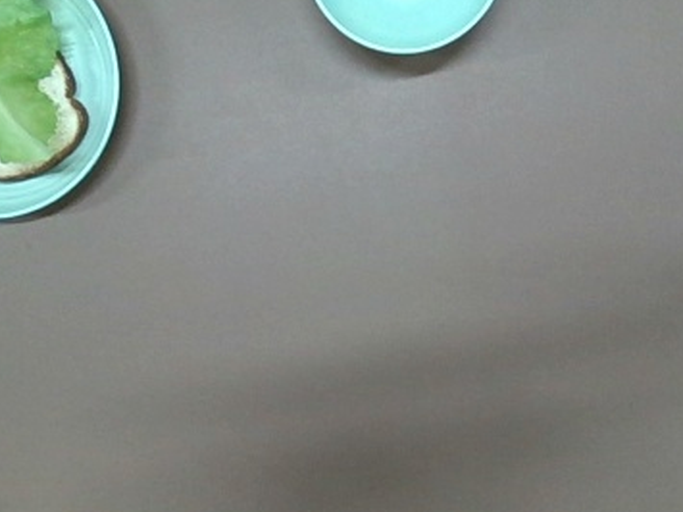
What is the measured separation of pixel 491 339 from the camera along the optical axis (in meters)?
0.566

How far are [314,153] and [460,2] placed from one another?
0.493 feet

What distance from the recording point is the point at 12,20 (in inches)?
21.21

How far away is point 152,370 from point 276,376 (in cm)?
9.6

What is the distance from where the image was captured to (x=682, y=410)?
0.563m

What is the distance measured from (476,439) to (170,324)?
0.829 feet

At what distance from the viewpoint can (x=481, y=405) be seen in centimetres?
57.1

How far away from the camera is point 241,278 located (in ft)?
1.880

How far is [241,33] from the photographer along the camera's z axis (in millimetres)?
559

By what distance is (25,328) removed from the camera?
0.586 m

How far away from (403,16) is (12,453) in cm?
45.1

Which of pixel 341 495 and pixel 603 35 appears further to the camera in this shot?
pixel 341 495

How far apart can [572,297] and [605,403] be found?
0.286 ft

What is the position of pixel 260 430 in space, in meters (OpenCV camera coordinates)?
(-0.063, 0.136, 0.582)

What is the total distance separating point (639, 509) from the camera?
57.0cm

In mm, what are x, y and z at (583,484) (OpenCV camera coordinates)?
(190, 179, 571)

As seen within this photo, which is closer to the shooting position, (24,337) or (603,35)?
(603,35)

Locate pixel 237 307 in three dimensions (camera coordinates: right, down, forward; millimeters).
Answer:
(-79, 39, 575)

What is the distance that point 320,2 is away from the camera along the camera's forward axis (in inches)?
20.00

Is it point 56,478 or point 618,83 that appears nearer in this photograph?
point 618,83

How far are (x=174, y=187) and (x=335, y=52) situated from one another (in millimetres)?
158
